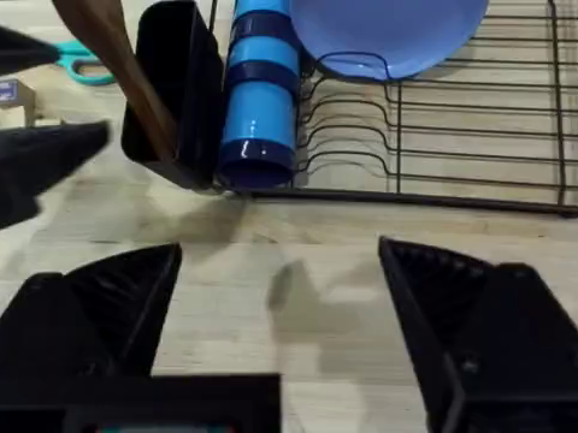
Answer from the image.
How far is the spot at column 463, row 233 from where the picture was taken?
A. 1.403 m B. 0.796 m C. 0.452 m
C
Need depth of the spot at column 165, row 195 from the camera.
A. 0.965 m B. 0.484 m C. 0.243 m
B
Camera distance of the spot at column 488, row 143?
A. 0.470 m B. 0.760 m
A
0.2 m — is the spot at column 174, row 371 closer than that to the camera?
A. Yes B. No
B
distance camera the spot at column 314, row 290
A. 0.451 m B. 0.887 m C. 1.745 m D. 3.434 m
A
I need the actual distance from the spot at column 488, row 143 to the spot at column 174, row 371, not the on-screen one.
A. 0.920 m B. 0.402 m C. 0.608 m
B
Where along the depth axis is the spot at column 74, row 99, counting from the camera?
A. 0.299 m B. 0.520 m C. 0.172 m D. 0.099 m
B
Range to the spot at column 57, row 77?
A. 0.528 m B. 0.304 m C. 0.101 m D. 0.175 m
A
